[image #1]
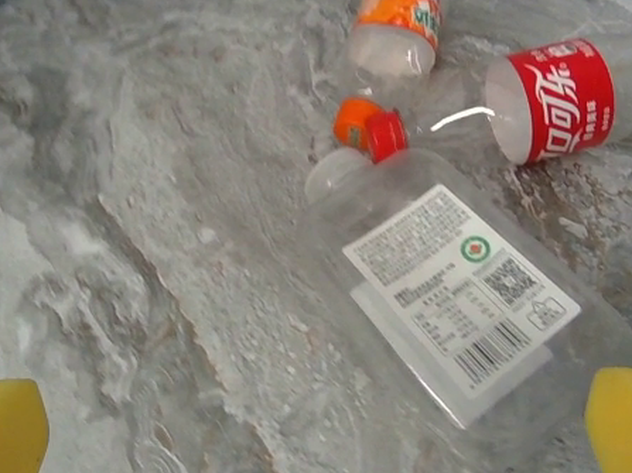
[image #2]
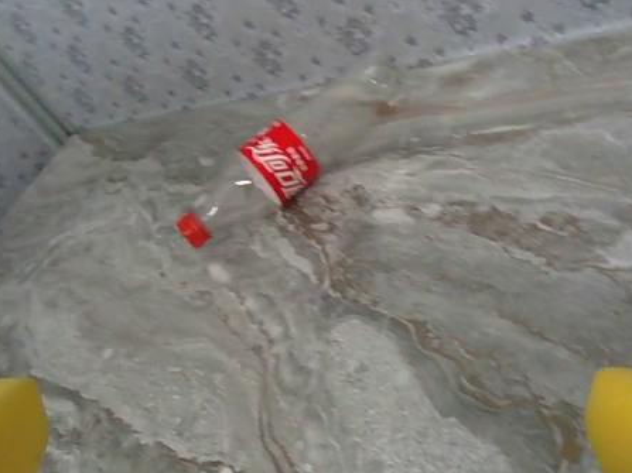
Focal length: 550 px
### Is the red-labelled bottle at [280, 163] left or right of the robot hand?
left

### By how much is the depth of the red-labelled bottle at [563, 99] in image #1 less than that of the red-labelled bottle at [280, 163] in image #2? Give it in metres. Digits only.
0.177

